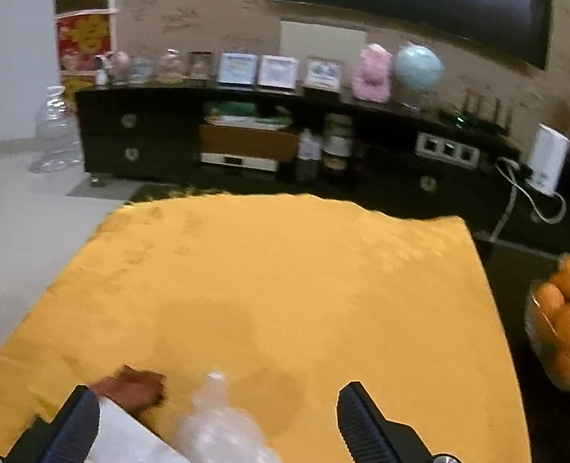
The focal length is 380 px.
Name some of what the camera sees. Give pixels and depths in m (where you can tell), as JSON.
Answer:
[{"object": "brown wrapper", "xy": [129, 385], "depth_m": 0.227}, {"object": "dark TV cabinet", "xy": [282, 148], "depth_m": 1.393}, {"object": "clear plastic bag", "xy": [227, 437]}, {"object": "table", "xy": [282, 290], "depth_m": 0.434}]

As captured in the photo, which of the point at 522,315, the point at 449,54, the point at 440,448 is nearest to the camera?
the point at 440,448

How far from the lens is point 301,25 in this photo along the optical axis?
1475 millimetres

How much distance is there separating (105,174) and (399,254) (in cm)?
136.6

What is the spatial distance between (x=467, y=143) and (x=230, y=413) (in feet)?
4.19

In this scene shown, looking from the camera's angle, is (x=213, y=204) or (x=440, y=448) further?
(x=213, y=204)

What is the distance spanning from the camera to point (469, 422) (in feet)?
0.98

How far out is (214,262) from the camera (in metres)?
0.46

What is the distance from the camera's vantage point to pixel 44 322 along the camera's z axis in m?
0.34

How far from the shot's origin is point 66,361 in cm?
30.1

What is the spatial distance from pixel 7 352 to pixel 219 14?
163.2 cm

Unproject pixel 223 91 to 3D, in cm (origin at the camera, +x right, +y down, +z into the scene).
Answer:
(-19.6, -49.4, 124.2)

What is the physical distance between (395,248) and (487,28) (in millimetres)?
1379

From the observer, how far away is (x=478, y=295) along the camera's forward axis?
1.537ft

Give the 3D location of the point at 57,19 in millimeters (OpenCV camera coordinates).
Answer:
(-1074, -1160, 1458)

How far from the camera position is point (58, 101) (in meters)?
1.56

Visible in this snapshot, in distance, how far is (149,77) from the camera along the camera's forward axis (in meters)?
1.34

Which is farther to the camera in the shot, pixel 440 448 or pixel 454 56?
pixel 454 56
